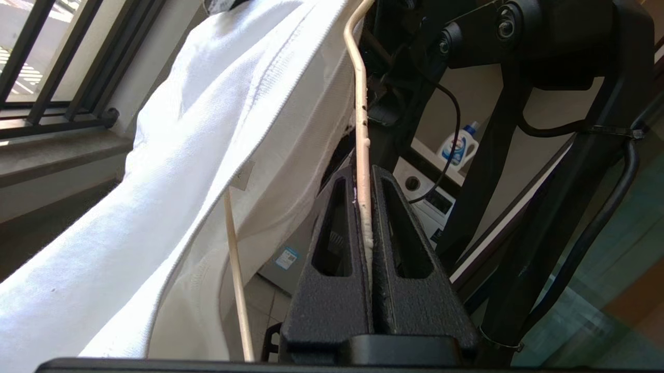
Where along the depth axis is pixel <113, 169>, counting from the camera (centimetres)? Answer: 120.9 cm, roughly.
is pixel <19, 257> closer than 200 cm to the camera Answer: Yes.
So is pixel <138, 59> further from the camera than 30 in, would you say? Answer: Yes.
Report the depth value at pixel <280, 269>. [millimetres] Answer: About 1486 mm.
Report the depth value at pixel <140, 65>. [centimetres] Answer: Its depth is about 112.7 cm.
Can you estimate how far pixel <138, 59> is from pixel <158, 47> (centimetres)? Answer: About 8.3 cm, straight-line.
